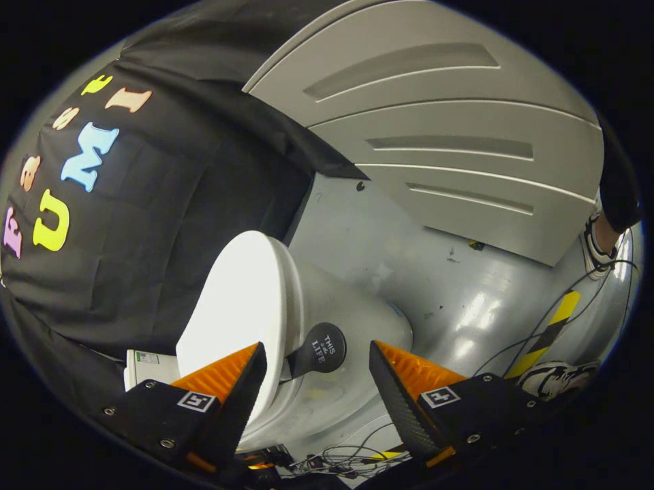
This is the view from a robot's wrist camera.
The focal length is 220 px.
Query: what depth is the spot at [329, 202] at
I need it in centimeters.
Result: 87.8 centimeters
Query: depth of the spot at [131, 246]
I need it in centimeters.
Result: 69.6 centimeters
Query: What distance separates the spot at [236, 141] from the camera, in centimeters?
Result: 87.1 centimeters
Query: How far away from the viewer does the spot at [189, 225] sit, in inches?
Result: 32.9 inches
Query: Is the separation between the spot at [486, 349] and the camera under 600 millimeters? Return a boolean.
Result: true
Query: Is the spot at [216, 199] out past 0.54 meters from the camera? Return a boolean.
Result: true
